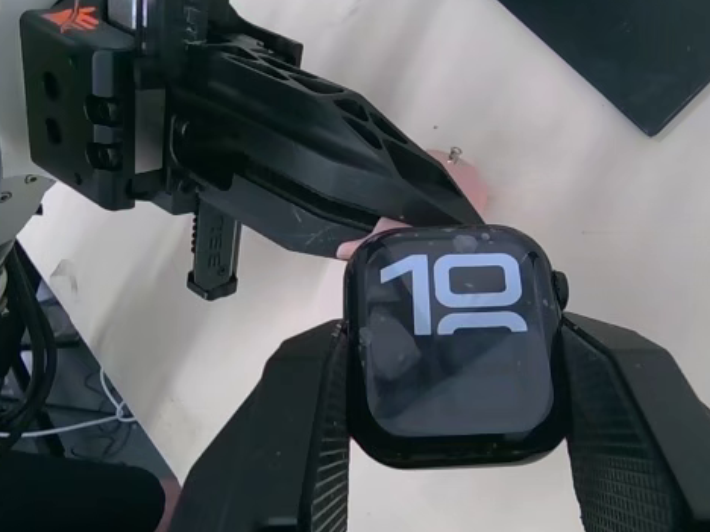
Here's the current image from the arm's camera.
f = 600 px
how far away is the point at column 609, row 73 from the camera in this shot
Reply in plain English.
=> From the lens, the point at column 609, row 73 is about 0.18 metres away.
Would the point at column 73, row 21 be more than 0.06 metres from the camera in this shot? Answer yes or no.
=> yes
Give an estimate of the distance between the point at column 495, row 87 and the point at column 692, row 212. Reply in plain English.
=> The estimated distance from the point at column 692, row 212 to the point at column 495, row 87 is 0.08 metres.
depth from camera for the point at column 422, row 2
Reply in plain English.
=> The photo places the point at column 422, row 2 at a depth of 0.24 metres.
Pick the nearer of the point at column 692, row 212 and the point at column 495, row 87. Reply in plain English.
=> Between the point at column 692, row 212 and the point at column 495, row 87, the one that comes first in depth is the point at column 692, row 212.
Report the depth value at the point at column 613, row 184. Reply in plain English.
=> The point at column 613, row 184 lies at roughly 0.18 metres from the camera.
